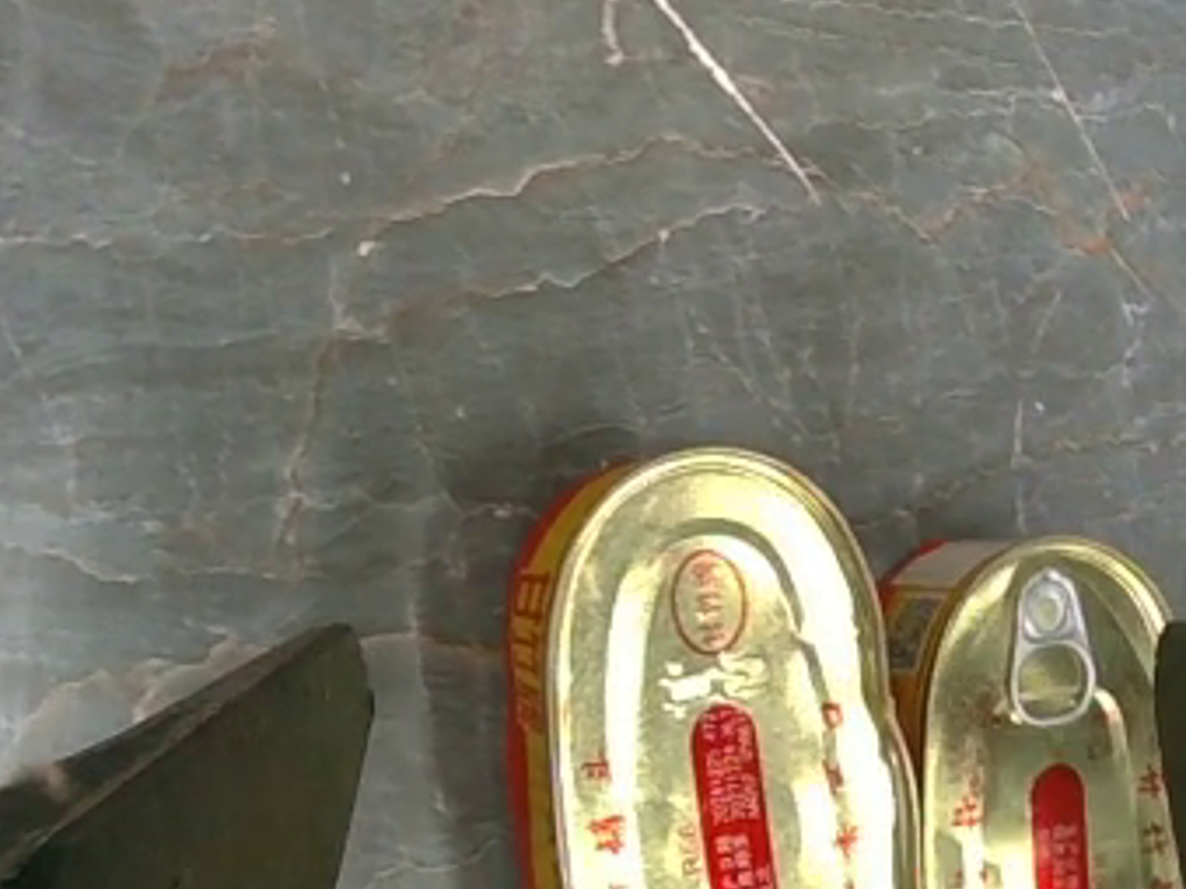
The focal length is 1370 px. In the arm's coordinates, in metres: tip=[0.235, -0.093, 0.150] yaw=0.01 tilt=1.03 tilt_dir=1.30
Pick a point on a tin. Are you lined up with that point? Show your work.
Tin: at (708, 757)
Going straight down, the gripper lands at: (469, 628)
Offset right in the image ≈ 0.036 m
Offset up in the image ≈ -0.023 m
Image right, in the arm's axes = (cos(yaw), sin(yaw)) = (cos(0.01), sin(0.01)) = (1.000, 0.010)
Image up, in the arm's axes = (-sin(yaw), cos(yaw)) = (-0.010, 1.000)
Move = offset right × image right + offset up × image up = 0.036 × (1.000, 0.010) + (-0.023) × (-0.010, 1.000) = (0.036, -0.023) m
Target = tip + move = (0.235, -0.093) + (0.036, -0.023) = (0.271, -0.116) m
Length of the move = √(0.036² + (-0.023)²) = 0.043 m
Lined up (within 0.02 m)? 0.043 ≥ 0.02, so no
